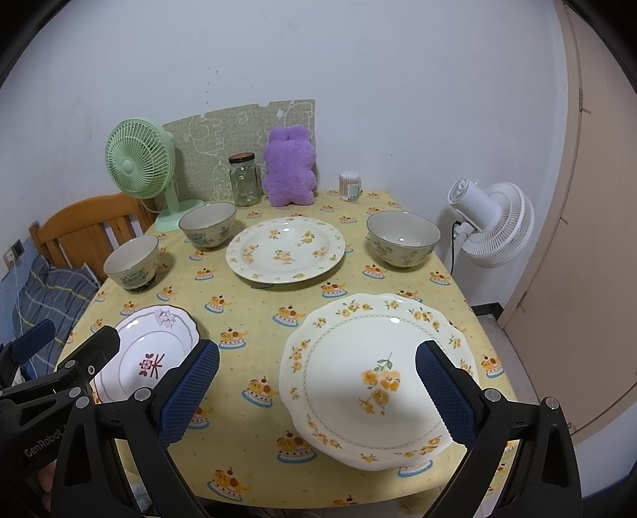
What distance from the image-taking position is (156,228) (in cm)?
57.3

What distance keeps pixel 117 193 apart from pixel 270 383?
33.31 inches

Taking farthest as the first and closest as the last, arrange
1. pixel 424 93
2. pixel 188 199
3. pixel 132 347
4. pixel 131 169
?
pixel 188 199, pixel 424 93, pixel 131 169, pixel 132 347

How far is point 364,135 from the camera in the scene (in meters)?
0.61

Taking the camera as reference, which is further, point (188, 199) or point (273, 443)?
point (188, 199)

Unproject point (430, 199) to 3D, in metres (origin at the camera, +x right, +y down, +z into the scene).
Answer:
(0.382, -0.249, 0.737)

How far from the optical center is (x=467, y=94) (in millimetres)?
504

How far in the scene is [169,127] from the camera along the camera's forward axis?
0.54 m

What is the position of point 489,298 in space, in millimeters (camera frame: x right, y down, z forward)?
(939, 136, 1097)

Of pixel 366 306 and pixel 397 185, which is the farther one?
pixel 397 185

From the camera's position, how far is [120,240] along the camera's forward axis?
0.72 meters

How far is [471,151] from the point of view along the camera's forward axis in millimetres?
625

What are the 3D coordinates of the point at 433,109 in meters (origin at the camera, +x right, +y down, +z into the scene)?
(0.347, -0.488, 0.550)

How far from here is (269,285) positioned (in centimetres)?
38.2

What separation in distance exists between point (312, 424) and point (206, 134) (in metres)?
0.73

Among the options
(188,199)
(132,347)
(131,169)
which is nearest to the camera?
(132,347)

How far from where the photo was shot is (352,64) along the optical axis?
476 mm

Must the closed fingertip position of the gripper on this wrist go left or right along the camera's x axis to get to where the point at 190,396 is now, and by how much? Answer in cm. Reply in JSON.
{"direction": "left", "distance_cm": 5.0}

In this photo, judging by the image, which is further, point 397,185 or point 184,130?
point 397,185

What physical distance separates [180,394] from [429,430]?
22.6cm

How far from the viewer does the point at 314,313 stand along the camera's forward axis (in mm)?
289

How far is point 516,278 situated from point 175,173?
1569mm

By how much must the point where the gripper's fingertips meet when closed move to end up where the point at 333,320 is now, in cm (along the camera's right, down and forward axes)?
(1.9, 2.1, 16.6)

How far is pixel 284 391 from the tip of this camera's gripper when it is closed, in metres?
0.12

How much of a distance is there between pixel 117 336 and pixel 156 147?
1.565ft

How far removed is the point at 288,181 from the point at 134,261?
1.318 feet

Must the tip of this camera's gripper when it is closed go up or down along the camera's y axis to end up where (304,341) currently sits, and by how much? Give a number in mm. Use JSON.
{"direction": "down", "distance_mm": 40}
